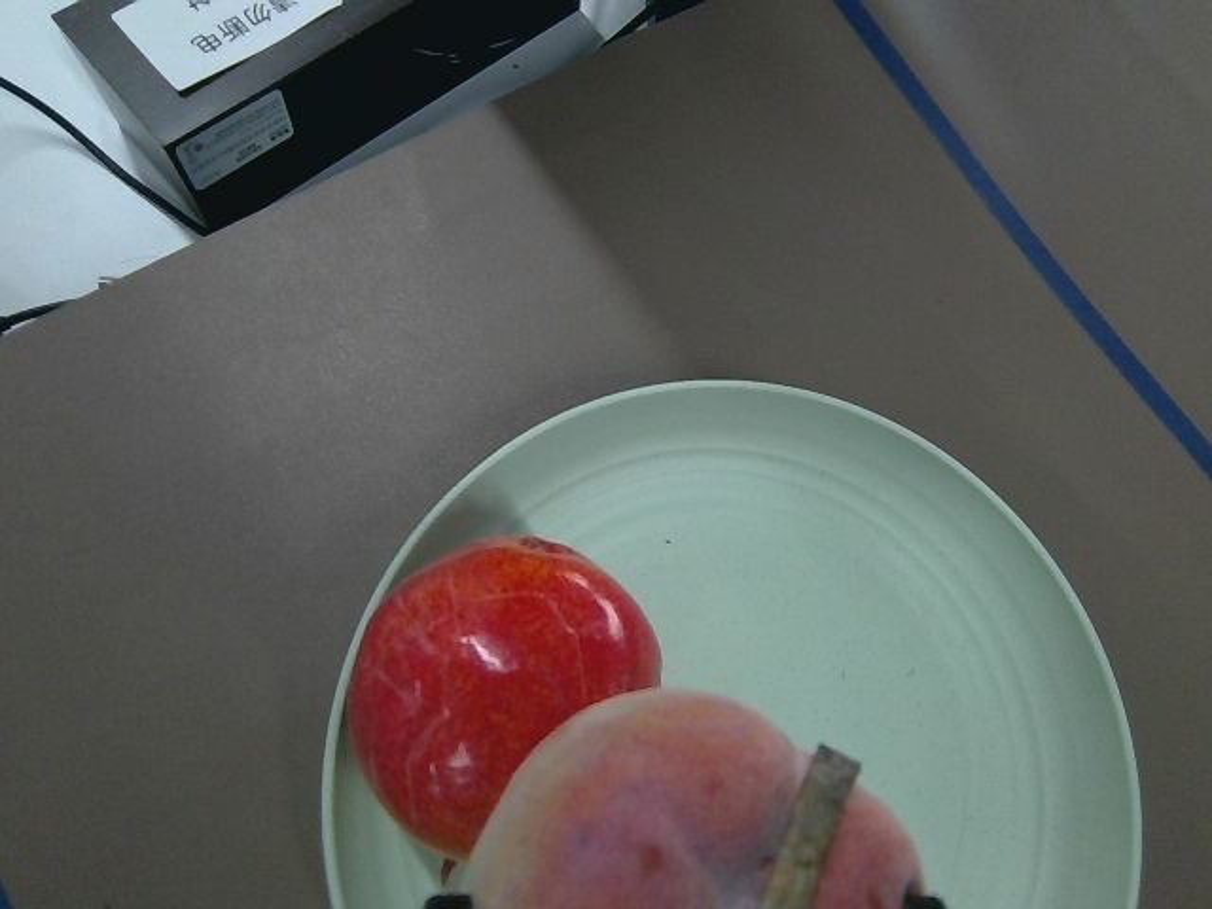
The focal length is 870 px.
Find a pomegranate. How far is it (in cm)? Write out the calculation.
Position in the image: (495, 682)
Edge pixels: (367, 781), (599, 568)
Span in pixels = √((599 − 367)² + (781 − 568)²) = 315 px
True span ≈ 7.4 cm
Depth = focal length × true span / span in pixels = 870 × 7.4 / 315 = 20.4 cm
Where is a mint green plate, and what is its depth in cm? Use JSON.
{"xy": [891, 589], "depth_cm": 28.1}
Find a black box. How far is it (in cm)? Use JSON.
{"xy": [343, 95], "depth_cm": 38.8}
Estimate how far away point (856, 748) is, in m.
0.269
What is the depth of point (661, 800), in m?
0.135
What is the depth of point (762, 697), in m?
0.270
